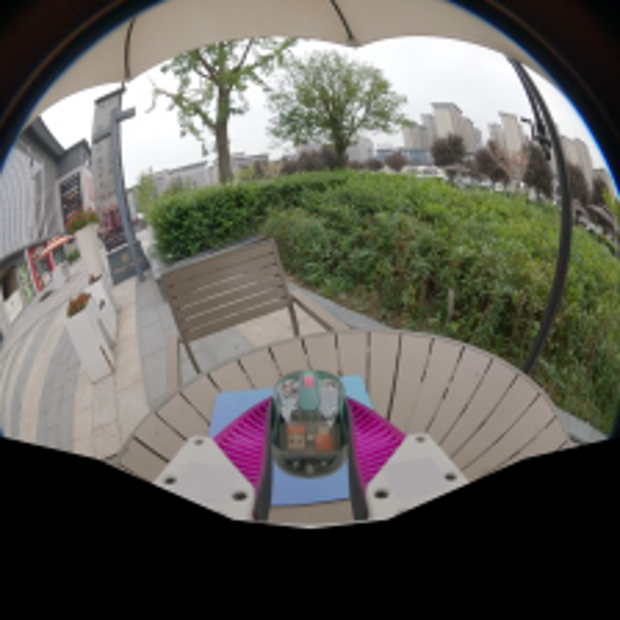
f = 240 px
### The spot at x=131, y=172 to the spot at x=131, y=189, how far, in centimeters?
39.1 cm

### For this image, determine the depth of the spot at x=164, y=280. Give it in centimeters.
81.1 cm

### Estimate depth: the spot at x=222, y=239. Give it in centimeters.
308.5 cm

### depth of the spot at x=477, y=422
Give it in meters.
0.278 m

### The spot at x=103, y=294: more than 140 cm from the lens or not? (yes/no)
Yes

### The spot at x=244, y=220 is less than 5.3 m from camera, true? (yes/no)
Yes

